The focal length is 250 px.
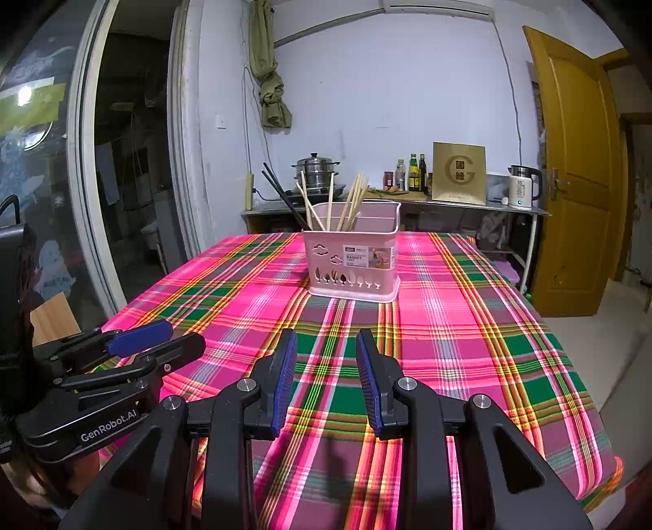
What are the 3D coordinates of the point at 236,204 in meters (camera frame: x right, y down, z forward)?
(-0.535, -0.422, 1.419)

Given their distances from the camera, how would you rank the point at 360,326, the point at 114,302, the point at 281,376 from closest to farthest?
the point at 281,376
the point at 360,326
the point at 114,302

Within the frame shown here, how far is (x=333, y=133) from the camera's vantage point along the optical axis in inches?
62.09

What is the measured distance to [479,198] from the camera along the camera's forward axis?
1076mm

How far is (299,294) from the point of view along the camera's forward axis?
42.3 centimetres

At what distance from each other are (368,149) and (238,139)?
0.86m

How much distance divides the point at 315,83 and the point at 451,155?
1128mm

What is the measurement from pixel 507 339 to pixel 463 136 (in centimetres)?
160.3

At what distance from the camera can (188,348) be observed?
5.52 inches

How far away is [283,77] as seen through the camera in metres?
1.46

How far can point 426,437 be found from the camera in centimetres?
5.2

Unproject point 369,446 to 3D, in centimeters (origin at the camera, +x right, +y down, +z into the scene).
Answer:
(3.8, 14.4, 17.0)

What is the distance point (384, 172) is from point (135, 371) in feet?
5.72

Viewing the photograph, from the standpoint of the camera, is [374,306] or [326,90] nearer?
[374,306]

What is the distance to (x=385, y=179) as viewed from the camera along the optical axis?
1.59m

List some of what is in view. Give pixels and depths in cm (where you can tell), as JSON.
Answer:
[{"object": "glass sliding door", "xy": [82, 184]}, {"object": "white kettle", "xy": [522, 188], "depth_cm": 94.6}, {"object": "pink utensil basket", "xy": [353, 261], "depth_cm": 37.3}, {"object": "gold box", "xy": [459, 173], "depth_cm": 105.7}, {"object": "plaid tablecloth", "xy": [448, 326], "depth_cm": 30.2}, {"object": "metal counter", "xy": [448, 202], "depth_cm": 115.6}]

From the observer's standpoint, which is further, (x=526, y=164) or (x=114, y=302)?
(x=526, y=164)

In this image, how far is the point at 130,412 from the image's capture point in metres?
0.07
